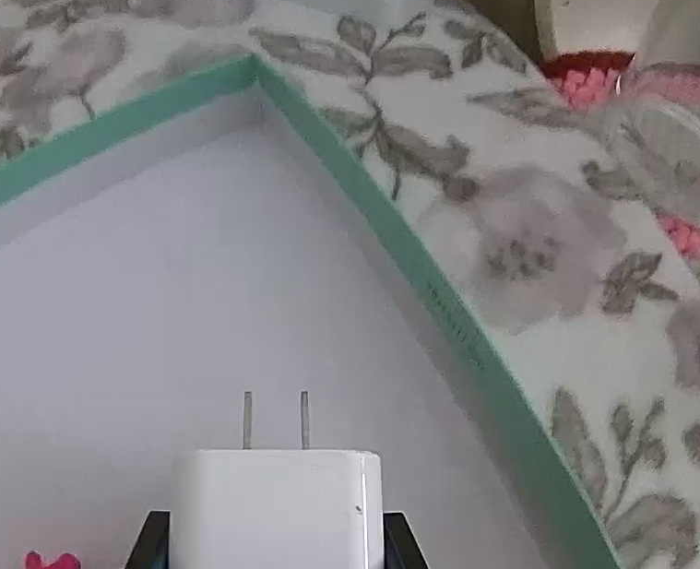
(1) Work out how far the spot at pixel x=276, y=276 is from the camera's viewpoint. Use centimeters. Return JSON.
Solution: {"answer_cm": 16.8}
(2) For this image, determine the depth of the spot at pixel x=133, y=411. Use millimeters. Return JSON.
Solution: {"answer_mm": 146}
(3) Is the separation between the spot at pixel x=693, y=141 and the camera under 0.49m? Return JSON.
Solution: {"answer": true}
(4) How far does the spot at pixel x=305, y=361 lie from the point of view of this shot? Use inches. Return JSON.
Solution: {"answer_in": 6.1}
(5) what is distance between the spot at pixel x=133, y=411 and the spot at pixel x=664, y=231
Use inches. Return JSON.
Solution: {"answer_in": 7.5}
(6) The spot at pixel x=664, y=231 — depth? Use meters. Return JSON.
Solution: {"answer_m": 0.186}
